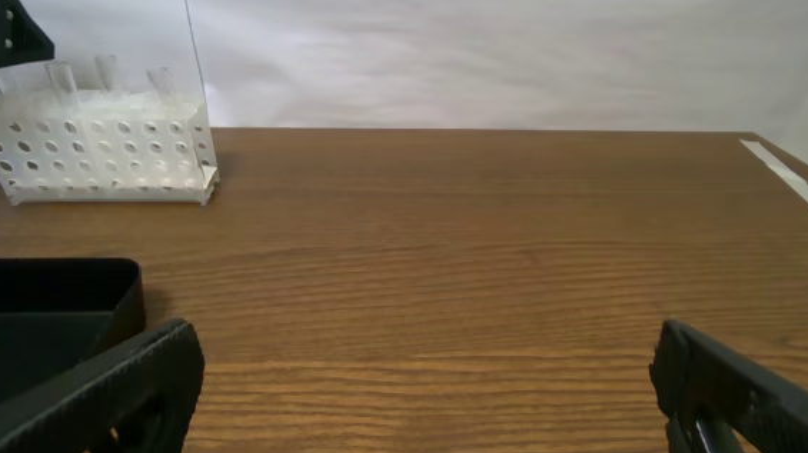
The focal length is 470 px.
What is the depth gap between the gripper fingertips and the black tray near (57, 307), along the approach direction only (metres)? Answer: 0.14 m
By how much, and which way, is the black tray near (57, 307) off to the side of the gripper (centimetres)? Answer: left: 27 cm
